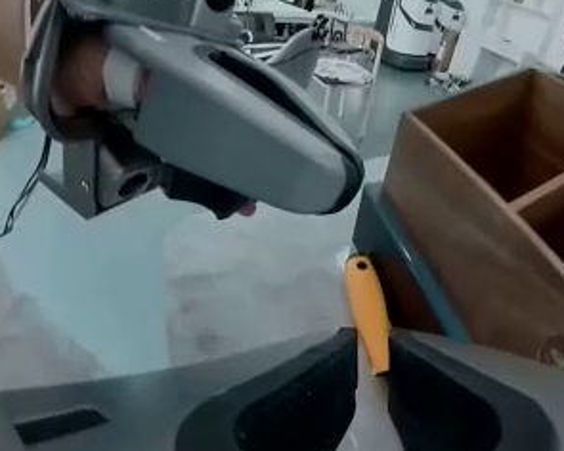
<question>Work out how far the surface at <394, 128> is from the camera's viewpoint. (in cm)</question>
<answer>202.7 cm</answer>
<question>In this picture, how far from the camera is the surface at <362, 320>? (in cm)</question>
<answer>19.9 cm</answer>
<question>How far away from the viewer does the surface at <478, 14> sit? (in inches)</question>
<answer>99.6 in</answer>
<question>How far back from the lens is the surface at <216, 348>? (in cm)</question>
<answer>20.4 cm</answer>
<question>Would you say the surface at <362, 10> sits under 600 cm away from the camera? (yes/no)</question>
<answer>Yes</answer>
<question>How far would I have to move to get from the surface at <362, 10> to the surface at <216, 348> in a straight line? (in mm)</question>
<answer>5737 mm</answer>
